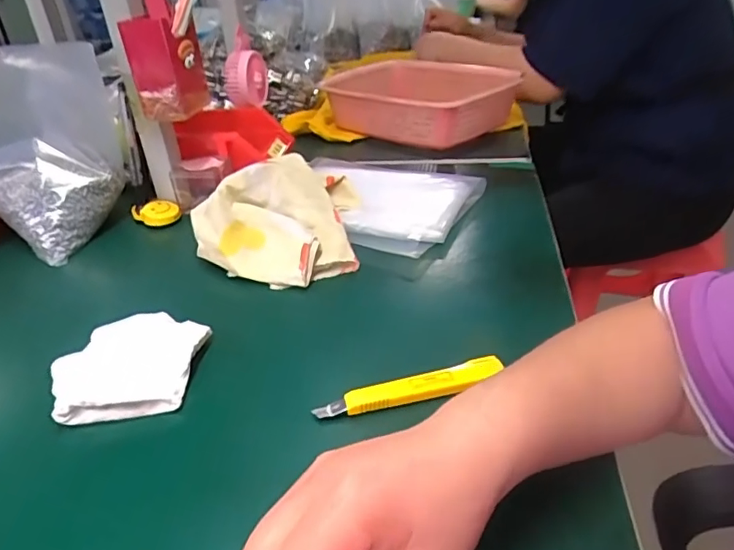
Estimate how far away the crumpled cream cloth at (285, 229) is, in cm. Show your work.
Edge pixels: (197, 253), (337, 209)
Actual size across the view ≈ 15.1 cm
Size in the image = √((337 − 197)² + (253 − 209)²) = 147 px
Focal length ≈ 540 px
Depth = focal length × actual size / size in the image = 540 × 15.1 / 147 = 55.5 cm
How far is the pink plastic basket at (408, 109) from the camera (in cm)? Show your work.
Edge pixels: (320, 87), (512, 105)
Actual size across the view ≈ 30.3 cm
Size in the image = √((512 − 320)² + (105 − 87)²) = 193 px
Depth = focal length × actual size / size in the image = 540 × 30.3 / 193 = 84.8 cm
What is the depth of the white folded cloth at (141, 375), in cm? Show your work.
Edge pixels: (50, 366), (202, 346)
Actual size across the view ≈ 11.6 cm
Size in the image = √((202 − 50)² + (366 − 346)²) = 153 px
Depth = focal length × actual size / size in the image = 540 × 11.6 / 153 = 40.9 cm
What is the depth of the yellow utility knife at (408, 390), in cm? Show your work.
Edge pixels: (312, 414), (503, 367)
Actual size across the view ≈ 13.5 cm
Size in the image = √((503 − 312)² + (414 − 367)²) = 197 px
Depth = focal length × actual size / size in the image = 540 × 13.5 / 197 = 37.0 cm
